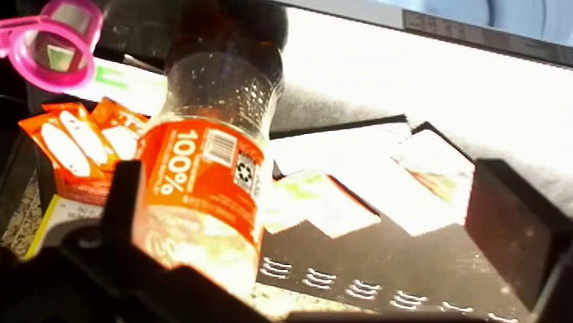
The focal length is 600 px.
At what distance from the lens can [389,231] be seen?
48.7 centimetres

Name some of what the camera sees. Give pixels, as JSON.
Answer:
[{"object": "pink filter cup", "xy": [55, 44]}]

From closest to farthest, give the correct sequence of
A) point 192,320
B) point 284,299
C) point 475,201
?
point 192,320
point 475,201
point 284,299

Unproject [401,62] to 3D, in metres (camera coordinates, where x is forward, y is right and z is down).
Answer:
(0.360, 0.066, -0.058)

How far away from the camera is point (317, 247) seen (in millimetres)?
515

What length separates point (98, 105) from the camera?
0.41 metres

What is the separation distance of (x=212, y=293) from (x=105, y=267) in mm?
24

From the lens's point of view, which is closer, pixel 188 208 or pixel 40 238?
pixel 188 208

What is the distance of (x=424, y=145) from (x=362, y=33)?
99 mm

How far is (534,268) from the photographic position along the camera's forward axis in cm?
14.1

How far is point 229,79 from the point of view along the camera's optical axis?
30.9cm

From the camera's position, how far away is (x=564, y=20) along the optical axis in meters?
0.59

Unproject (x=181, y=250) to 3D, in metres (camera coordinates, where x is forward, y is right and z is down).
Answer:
(0.250, -0.044, 0.037)

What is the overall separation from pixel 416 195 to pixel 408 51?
0.427 feet

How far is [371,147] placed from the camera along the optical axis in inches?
16.31

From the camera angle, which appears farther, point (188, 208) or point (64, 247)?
point (188, 208)

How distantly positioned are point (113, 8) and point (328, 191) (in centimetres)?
20.7

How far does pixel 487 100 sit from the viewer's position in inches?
14.83
